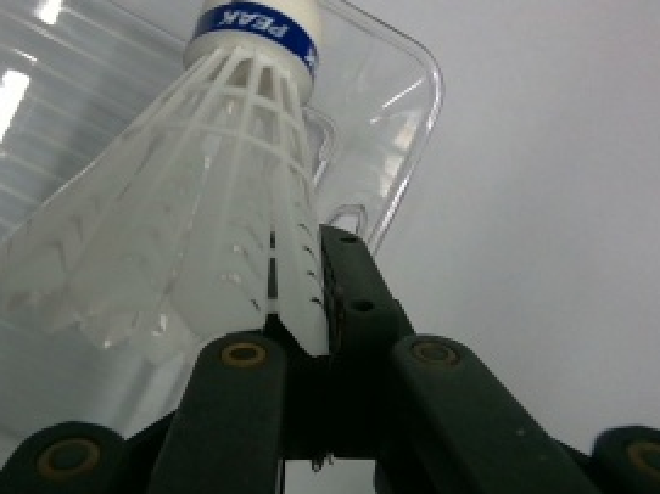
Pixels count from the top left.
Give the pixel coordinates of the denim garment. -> no denim garment visible
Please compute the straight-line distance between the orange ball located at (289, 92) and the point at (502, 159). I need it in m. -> orange ball not visible
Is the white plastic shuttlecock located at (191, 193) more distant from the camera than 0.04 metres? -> yes
